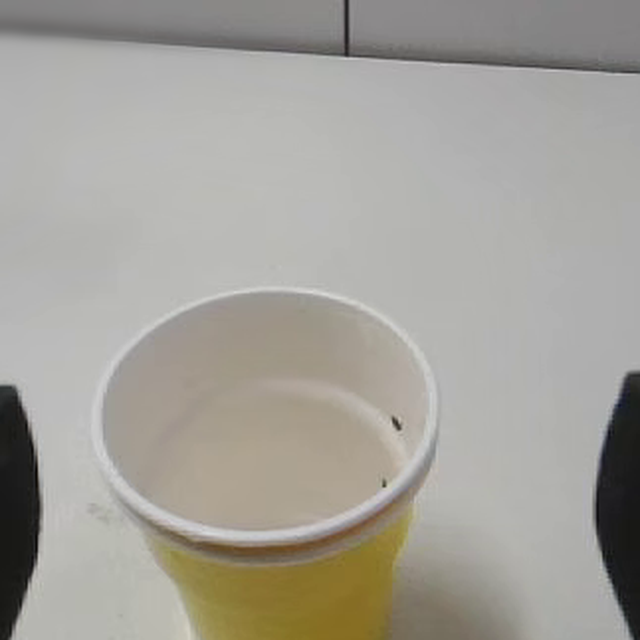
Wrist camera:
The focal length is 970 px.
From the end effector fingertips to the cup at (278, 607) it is 3.2 inches.
